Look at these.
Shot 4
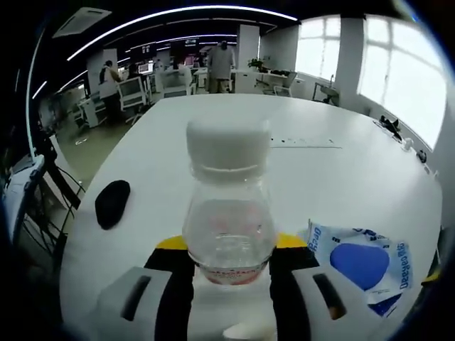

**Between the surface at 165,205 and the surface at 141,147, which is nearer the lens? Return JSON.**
{"answer": "surface at 165,205"}

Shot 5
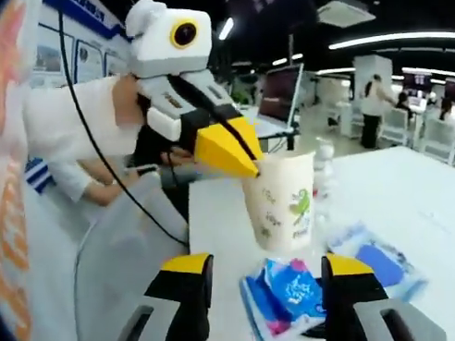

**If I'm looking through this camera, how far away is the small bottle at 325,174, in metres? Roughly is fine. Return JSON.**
{"answer_m": 0.4}

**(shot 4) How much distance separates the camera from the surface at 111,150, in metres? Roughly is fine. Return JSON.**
{"answer_m": 1.7}

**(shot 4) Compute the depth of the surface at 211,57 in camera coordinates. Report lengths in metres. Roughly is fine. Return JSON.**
{"answer_m": 2.0}

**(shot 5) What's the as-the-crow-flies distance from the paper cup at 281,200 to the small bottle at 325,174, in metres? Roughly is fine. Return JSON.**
{"answer_m": 0.3}

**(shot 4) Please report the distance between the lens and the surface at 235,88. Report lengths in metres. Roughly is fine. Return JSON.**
{"answer_m": 2.7}

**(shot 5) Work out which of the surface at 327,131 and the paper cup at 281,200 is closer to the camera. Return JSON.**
{"answer": "paper cup at 281,200"}

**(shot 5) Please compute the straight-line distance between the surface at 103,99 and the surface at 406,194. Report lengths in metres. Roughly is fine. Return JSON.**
{"answer_m": 0.7}

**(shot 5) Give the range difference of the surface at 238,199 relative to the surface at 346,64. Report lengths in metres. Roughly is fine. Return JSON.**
{"answer_m": -3.3}

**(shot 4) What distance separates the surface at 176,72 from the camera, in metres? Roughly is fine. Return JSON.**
{"answer_m": 1.8}

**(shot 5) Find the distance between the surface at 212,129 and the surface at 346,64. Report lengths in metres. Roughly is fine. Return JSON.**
{"answer_m": 5.5}

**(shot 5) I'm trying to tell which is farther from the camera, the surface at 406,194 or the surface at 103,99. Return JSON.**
{"answer": "surface at 406,194"}

